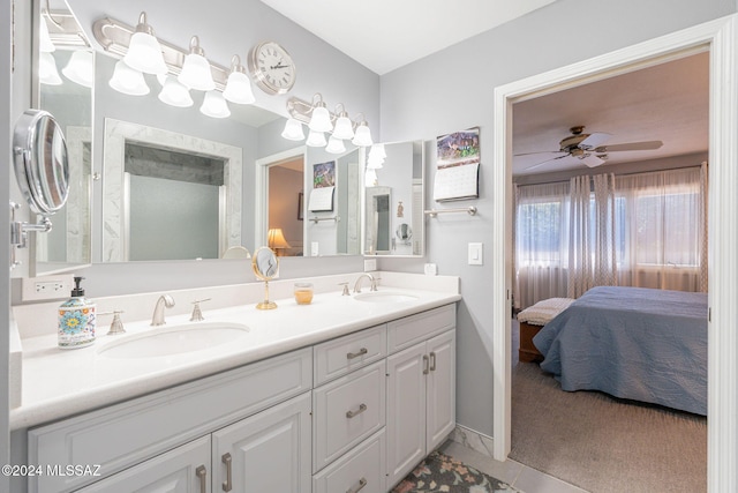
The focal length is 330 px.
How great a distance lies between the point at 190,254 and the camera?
1.44 meters

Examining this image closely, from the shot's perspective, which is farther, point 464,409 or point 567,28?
point 464,409

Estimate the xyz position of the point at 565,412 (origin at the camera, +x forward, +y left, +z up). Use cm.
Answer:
(233, -139, -118)

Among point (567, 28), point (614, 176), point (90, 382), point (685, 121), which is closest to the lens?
point (90, 382)

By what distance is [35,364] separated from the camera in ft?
2.72

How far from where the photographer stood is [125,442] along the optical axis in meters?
0.74

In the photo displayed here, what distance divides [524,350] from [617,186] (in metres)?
3.44

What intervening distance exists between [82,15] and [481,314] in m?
2.21

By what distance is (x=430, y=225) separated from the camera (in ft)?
7.06

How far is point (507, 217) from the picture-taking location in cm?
182

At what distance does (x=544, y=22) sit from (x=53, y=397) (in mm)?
2347

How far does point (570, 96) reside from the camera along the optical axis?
8.92 feet

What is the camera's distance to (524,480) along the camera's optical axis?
1657 millimetres

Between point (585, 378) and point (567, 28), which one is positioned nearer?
point (567, 28)

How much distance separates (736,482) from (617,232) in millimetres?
4681

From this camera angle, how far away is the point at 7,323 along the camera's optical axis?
0.48m

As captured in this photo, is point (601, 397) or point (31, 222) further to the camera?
point (601, 397)

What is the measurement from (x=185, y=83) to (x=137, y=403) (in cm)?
124

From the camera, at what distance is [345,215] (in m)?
2.14

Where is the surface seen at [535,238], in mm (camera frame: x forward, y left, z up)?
(5848, -2966, 144)

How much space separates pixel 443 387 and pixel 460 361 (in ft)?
0.73

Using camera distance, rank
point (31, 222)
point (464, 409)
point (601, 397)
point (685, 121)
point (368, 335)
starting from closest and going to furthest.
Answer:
point (31, 222) → point (368, 335) → point (464, 409) → point (601, 397) → point (685, 121)

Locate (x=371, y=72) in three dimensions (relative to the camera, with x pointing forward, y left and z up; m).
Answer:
(2.37, -0.02, 1.26)
